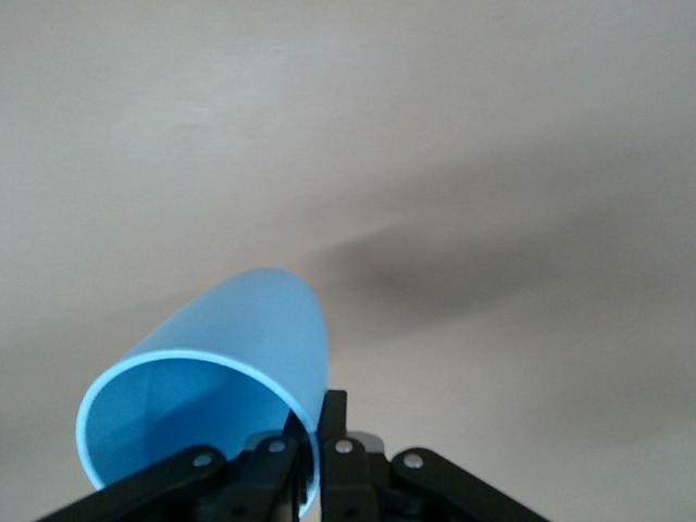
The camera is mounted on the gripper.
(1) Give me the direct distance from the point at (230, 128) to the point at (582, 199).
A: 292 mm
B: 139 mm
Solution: A
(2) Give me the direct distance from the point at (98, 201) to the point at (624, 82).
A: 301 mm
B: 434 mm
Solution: B
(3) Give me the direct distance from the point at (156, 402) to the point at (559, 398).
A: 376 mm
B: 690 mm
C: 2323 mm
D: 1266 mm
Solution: A
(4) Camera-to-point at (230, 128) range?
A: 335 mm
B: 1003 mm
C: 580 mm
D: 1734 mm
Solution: A
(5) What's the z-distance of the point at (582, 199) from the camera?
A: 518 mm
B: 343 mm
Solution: B
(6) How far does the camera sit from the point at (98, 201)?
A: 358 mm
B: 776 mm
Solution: A
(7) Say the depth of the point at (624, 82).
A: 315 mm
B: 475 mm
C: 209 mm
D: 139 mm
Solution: A
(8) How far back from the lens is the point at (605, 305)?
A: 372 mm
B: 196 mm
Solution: A
